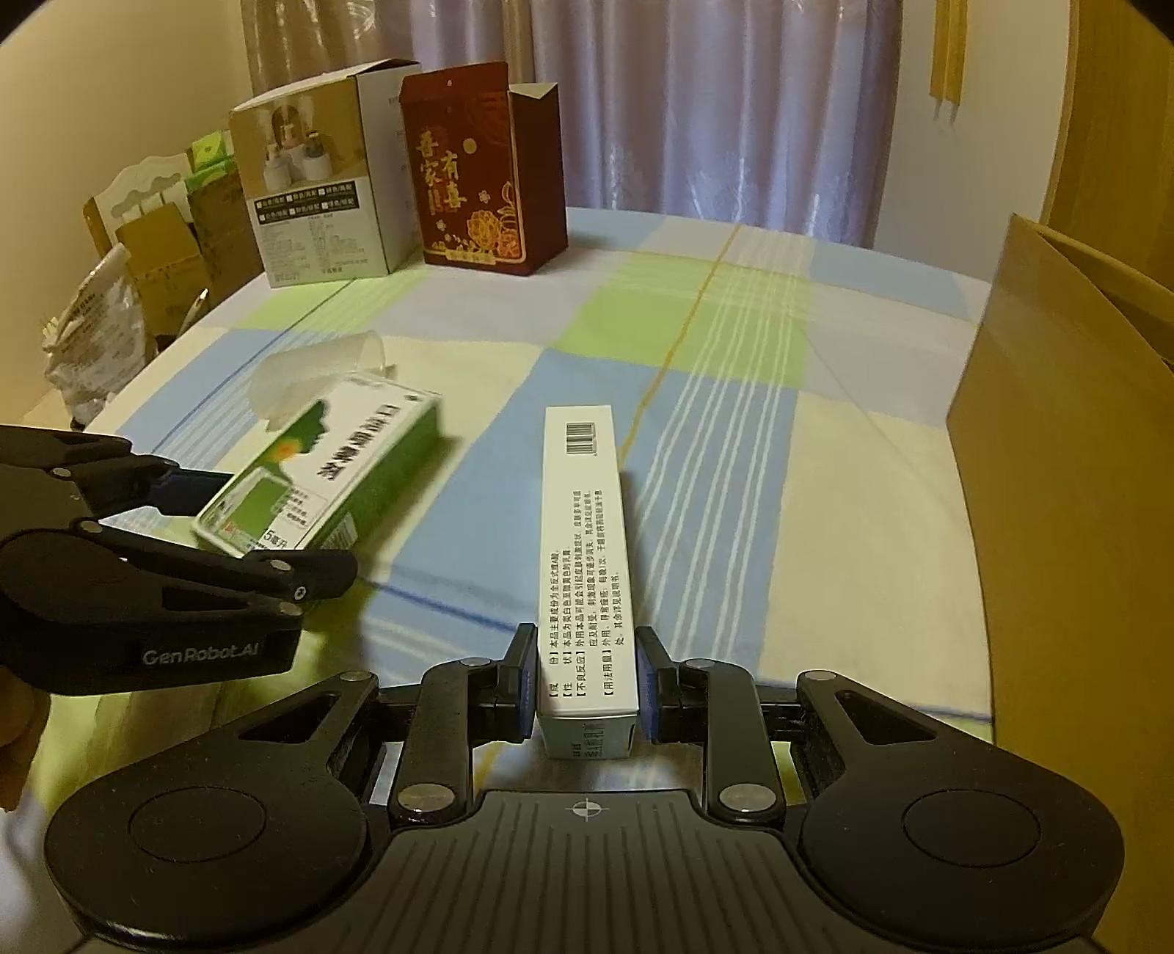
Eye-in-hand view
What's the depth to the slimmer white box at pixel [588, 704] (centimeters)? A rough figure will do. ~12 cm
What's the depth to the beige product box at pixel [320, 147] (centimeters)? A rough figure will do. ~32 cm
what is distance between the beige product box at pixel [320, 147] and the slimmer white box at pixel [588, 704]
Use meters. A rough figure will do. ~0.43 m
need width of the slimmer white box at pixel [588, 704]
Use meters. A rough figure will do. ~0.02 m
